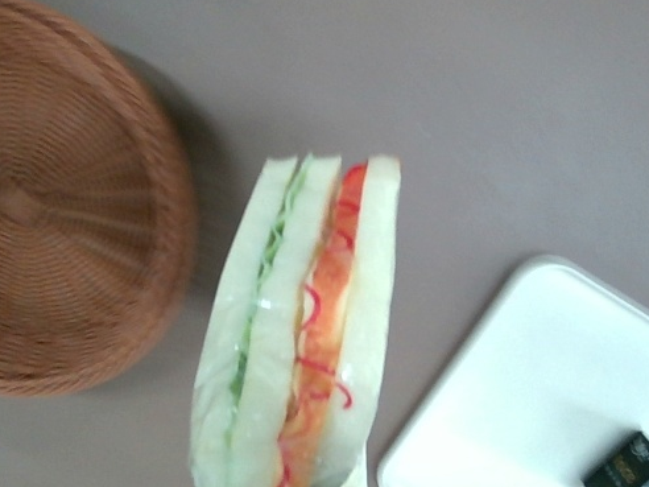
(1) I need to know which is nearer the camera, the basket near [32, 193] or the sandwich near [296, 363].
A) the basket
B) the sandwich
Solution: B)
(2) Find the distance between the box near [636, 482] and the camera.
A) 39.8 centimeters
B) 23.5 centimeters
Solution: A)
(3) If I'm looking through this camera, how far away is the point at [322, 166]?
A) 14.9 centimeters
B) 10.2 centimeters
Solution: A)
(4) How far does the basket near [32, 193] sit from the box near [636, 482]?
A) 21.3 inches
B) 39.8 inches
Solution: A)
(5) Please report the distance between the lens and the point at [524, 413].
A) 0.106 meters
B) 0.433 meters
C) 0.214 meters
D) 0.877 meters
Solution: B)
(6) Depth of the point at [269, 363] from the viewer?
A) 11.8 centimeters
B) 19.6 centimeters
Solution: A)
